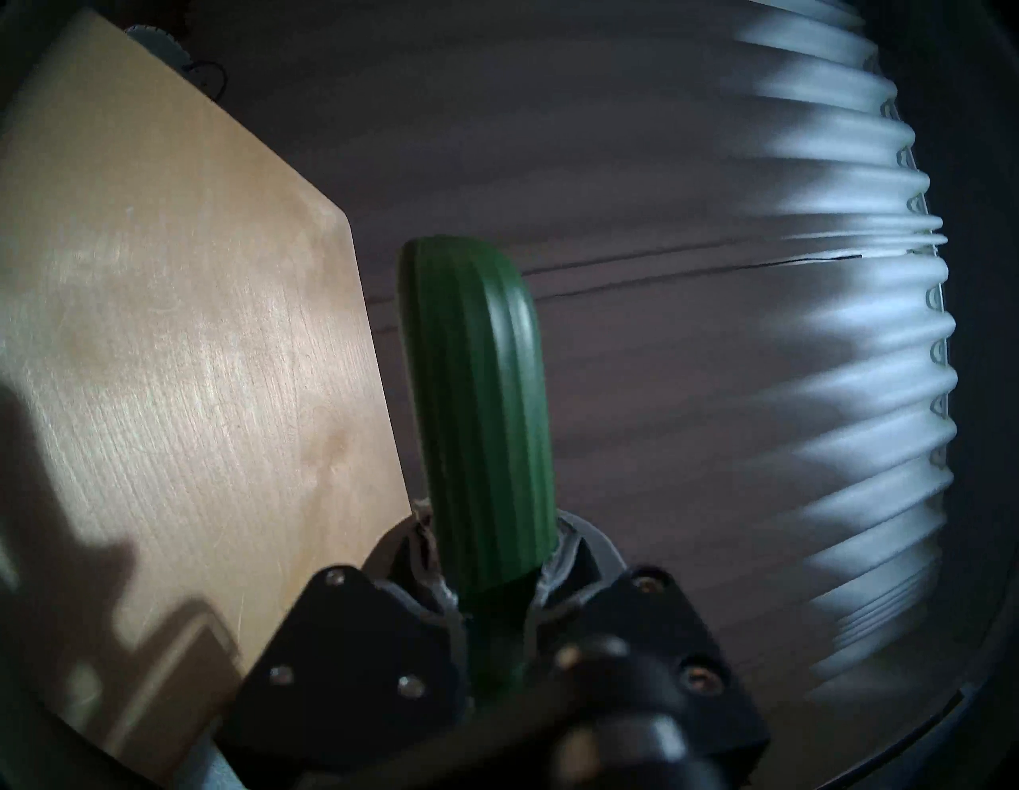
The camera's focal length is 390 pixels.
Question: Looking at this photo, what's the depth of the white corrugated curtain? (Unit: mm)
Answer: About 1096 mm.

